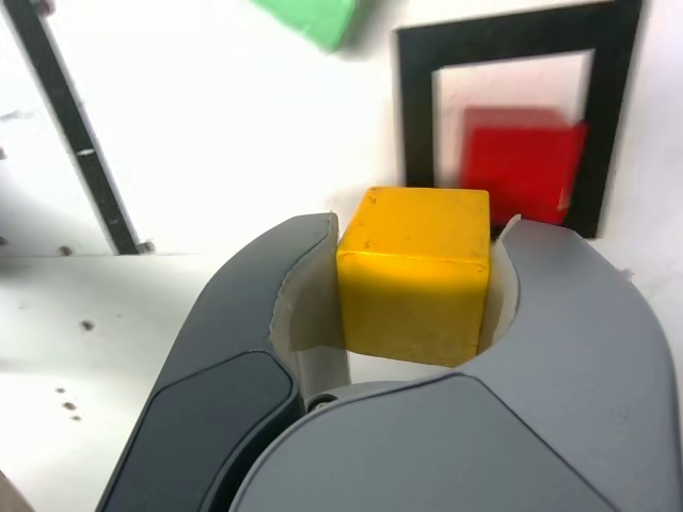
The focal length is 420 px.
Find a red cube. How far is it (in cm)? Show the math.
Pixel: (520, 152)
Edges: (461, 163), (575, 171)
Apparent span = √((575 − 461)² + (171 − 163)²) = 114 px
Actual span ≈ 4.2 cm
Depth = focal length × actual span / apparent span = 420 × 4.2 / 114 = 15.5 cm
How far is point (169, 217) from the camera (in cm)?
25.2
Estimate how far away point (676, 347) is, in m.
0.23
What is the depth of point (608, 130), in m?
0.18
